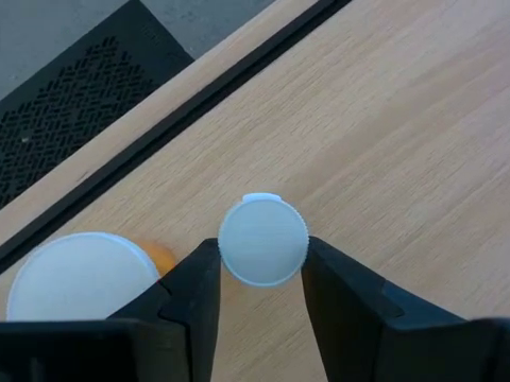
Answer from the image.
If you cut out the small white-capped bottle at pixel (264, 239) and the larger orange bottle at pixel (81, 278) and pasted them in a row keeping their left-to-right order, which would be leftmost, the small white-capped bottle at pixel (264, 239) or the larger orange bottle at pixel (81, 278)?

the larger orange bottle

For someone standing behind the camera and facing the same way, is the larger orange bottle at pixel (81, 278) to their right or left of the small white-capped bottle at pixel (264, 239)?

left

